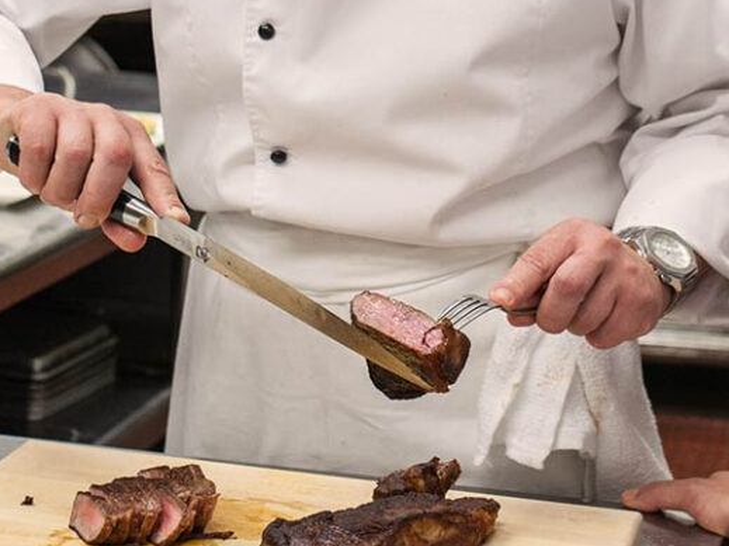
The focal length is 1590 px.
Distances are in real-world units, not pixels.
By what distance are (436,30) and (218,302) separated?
477mm

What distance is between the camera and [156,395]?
3.40 meters

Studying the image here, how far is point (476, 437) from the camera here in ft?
6.11

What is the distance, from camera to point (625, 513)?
5.01ft

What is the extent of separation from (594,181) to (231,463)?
0.55 m

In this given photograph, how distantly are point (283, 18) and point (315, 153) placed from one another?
0.16 meters

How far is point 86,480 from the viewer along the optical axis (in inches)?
63.0

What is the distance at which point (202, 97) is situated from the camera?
1.91 meters

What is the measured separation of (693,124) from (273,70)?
0.49 meters

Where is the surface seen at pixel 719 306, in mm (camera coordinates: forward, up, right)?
(1792, -38, 404)

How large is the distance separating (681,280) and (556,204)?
22 cm

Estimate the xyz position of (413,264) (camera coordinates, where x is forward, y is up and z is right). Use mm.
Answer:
(1850, 10, 57)

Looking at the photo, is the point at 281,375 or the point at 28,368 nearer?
the point at 281,375

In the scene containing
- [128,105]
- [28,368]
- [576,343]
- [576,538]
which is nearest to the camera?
[576,538]

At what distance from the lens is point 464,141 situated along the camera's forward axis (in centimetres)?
177

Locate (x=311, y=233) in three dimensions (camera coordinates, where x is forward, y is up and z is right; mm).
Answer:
(1885, 46, -63)

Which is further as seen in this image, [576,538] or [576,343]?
[576,343]

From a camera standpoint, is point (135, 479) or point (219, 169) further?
point (219, 169)

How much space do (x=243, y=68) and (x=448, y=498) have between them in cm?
59

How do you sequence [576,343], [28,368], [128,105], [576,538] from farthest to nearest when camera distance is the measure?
[128,105] → [28,368] → [576,343] → [576,538]

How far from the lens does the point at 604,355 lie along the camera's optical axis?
1804mm

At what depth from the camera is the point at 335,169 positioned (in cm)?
182

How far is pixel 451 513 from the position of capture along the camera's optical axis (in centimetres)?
143
